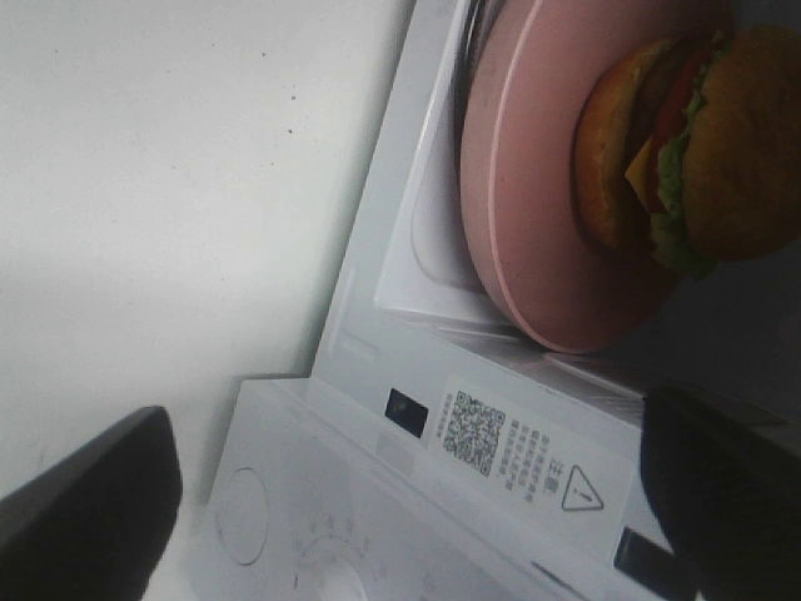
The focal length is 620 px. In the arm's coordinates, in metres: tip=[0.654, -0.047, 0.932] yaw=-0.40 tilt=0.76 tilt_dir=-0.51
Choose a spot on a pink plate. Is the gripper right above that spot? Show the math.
Pink plate: at (573, 294)
Where the gripper would land: (90, 227)
Error right in the image ~ 0.211 m
Error up in the image ~ -0.070 m
Image right, in the arm's axes = (cos(yaw), sin(yaw)) = (cos(-0.40), sin(-0.40)) = (0.921, -0.389)
Image up, in the arm's axes = (-sin(yaw), cos(yaw)) = (0.389, 0.921)
Move = error right * image right + error up * image up = 0.211 * (0.921, -0.389) + (-0.070) * (0.389, 0.921) = (0.167, -0.147) m
Target = tip + move = (0.654, -0.047) + (0.167, -0.147) = (0.821, -0.194) m
Distance to move = sqrt(0.167**2 + (-0.147)**2) = 0.222 m
Lined up (within 0.02 m)? 0.222 >= 0.02, so no
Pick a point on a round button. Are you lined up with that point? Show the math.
Round button: at (240, 516)
Where the gripper would land: (90, 227)
Error right in the image ~ 0.016 m
Error up in the image ~ -0.108 m
Image right, in the arm's axes = (cos(yaw), sin(yaw)) = (cos(-0.40), sin(-0.40)) = (0.921, -0.389)
Image up, in the arm's axes = (-sin(yaw), cos(yaw)) = (0.389, 0.921)
Move = error right * image right + error up * image up = 0.016 * (0.921, -0.389) + (-0.108) * (0.389, 0.921) = (-0.027, -0.106) m
Target = tip + move = (0.654, -0.047) + (-0.027, -0.106) = (0.627, -0.153) m
Distance to move = sqrt((-0.027)**2 + (-0.106)**2) = 0.109 m
Lined up (within 0.02 m)? 0.109 >= 0.02, so no
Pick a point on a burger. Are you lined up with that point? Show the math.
Burger: at (688, 144)
Where the gripper would land: (90, 227)
Error right in the image ~ 0.208 m
Error up in the image ~ 0.019 m
Image right, in the arm's axes = (cos(yaw), sin(yaw)) = (cos(-0.40), sin(-0.40)) = (0.921, -0.389)
Image up, in the arm's axes = (-sin(yaw), cos(yaw)) = (0.389, 0.921)
Move = error right * image right + error up * image up = 0.208 * (0.921, -0.389) + 0.019 * (0.389, 0.921) = (0.199, -0.063) m
Target = tip + move = (0.654, -0.047) + (0.199, -0.063) = (0.853, -0.110) m
Distance to move = sqrt(0.199**2 + (-0.063)**2) = 0.209 m
Lined up (within 0.02 m)? 0.209 >= 0.02, so no
